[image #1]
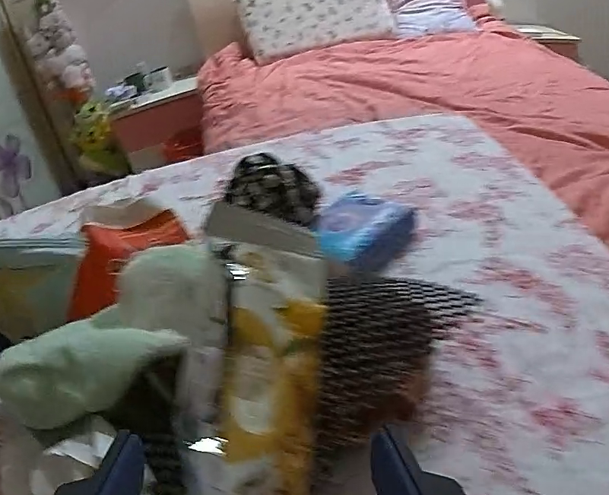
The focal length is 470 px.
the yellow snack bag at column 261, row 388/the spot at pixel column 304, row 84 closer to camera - The yellow snack bag at column 261, row 388
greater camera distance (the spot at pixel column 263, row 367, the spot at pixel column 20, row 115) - The spot at pixel column 20, row 115
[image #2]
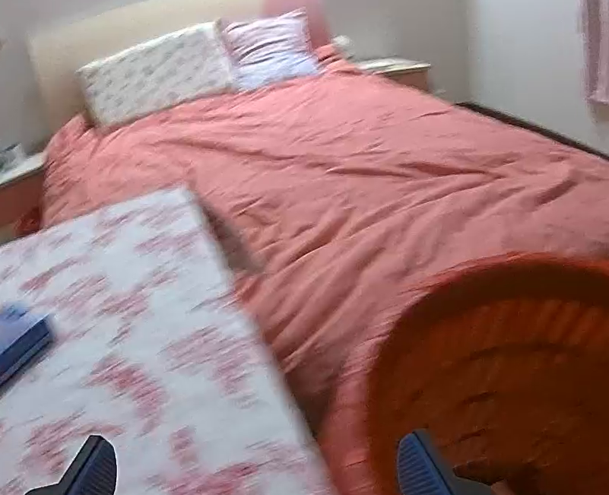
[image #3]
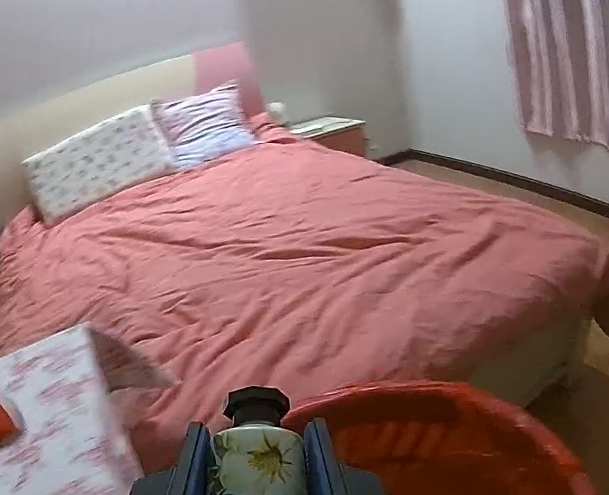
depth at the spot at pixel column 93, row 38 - 80.5 inches
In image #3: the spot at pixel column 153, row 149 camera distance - 82.9 inches
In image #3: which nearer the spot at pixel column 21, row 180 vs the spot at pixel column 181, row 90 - The spot at pixel column 21, row 180
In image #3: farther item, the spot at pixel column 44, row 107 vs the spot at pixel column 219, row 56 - The spot at pixel column 219, row 56
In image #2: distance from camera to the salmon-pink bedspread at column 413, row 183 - 41.1 inches
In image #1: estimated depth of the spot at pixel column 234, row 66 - 71.7 inches
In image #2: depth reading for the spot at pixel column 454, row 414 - 13.9 inches
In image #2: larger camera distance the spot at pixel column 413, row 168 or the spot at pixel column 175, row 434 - The spot at pixel column 413, row 168
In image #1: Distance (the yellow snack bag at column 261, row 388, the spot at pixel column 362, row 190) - 9.6 inches
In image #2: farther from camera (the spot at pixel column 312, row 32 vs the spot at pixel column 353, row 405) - The spot at pixel column 312, row 32
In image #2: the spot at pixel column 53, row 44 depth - 72.5 inches
